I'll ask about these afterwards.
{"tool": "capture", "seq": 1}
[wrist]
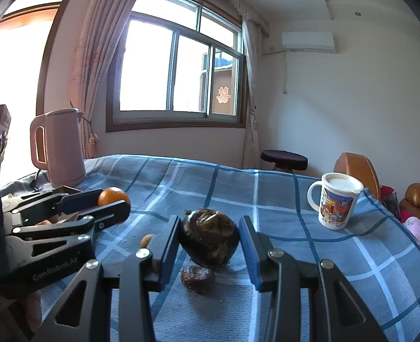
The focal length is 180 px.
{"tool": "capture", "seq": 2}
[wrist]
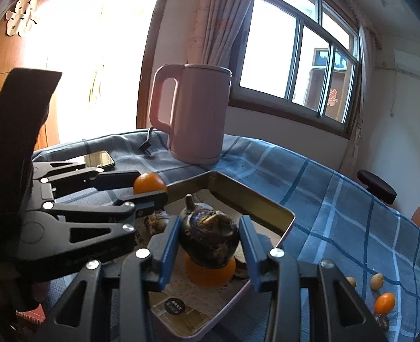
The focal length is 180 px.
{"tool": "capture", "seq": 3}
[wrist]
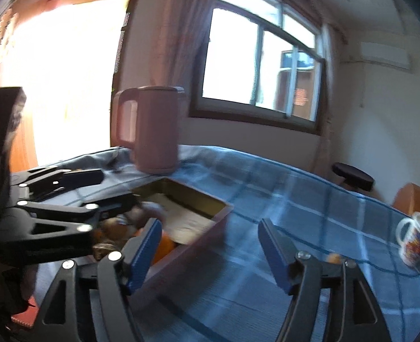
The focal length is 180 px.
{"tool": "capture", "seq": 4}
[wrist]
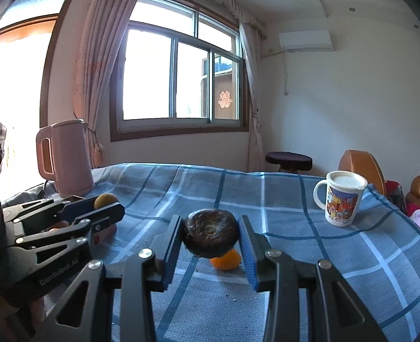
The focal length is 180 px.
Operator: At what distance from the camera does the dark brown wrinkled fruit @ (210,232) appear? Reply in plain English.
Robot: Maybe 103 millimetres.
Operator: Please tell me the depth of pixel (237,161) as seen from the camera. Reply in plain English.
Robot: About 2365 millimetres from the camera.
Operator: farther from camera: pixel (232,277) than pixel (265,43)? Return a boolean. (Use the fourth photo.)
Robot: False
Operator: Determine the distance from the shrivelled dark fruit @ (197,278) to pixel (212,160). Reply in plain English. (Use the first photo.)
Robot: Best guess: 1921 millimetres.
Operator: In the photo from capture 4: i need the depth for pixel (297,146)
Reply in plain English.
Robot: Roughly 2276 millimetres.
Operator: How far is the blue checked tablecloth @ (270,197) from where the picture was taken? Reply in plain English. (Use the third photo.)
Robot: About 370 millimetres from the camera.
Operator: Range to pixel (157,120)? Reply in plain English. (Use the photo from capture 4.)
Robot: I'd say 1450 millimetres.
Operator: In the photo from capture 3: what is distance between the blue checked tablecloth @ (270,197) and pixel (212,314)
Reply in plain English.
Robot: About 287 millimetres, straight-line.
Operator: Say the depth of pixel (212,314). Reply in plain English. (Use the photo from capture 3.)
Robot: The depth is 131 millimetres.
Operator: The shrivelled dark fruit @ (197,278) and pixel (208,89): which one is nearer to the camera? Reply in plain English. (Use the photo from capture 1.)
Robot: The shrivelled dark fruit @ (197,278), it seems.
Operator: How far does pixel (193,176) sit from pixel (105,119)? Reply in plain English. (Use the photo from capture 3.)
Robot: 972 millimetres or so.
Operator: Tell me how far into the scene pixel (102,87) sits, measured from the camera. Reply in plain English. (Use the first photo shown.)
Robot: Estimated at 956 millimetres.
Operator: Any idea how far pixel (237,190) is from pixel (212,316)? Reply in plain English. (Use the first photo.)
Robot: Around 296 millimetres.
